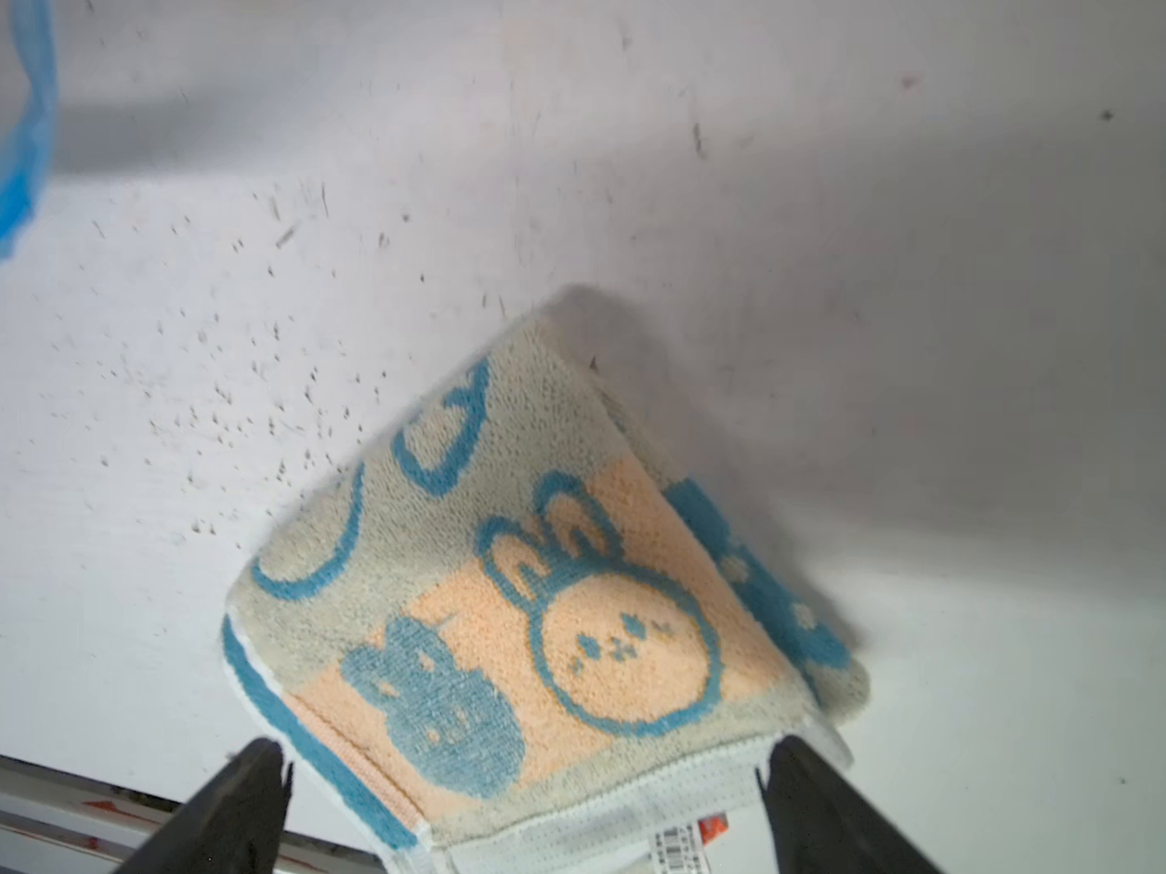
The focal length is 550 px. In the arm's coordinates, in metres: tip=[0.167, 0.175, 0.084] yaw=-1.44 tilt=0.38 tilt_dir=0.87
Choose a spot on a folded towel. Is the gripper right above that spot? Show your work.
Folded towel: pixel (535, 613)
Going straight down, the gripper lands at: (580, 624)
Error right in the picture ≈ -0.012 m
Error up in the picture ≈ 0.002 m
Picture right, in the arm's axes = (cos(yaw), sin(yaw)) = (cos(-1.44), sin(-1.44)) = (0.130, -0.991)
Picture up, in the arm's axes = (-sin(yaw), cos(yaw)) = (0.991, 0.130)
Move = error right × picture right + error up × picture up = -0.012 × (0.130, -0.991) + 0.002 × (0.991, 0.130) = (0.000, 0.012) m
Target = tip + move = (0.167, 0.175) + (0.000, 0.012) = (0.167, 0.187) m
Length of the move = √(0.000² + 0.012²) = 0.012 m
Lined up (within 0.02 m)? 0.012 < 0.02, so yes
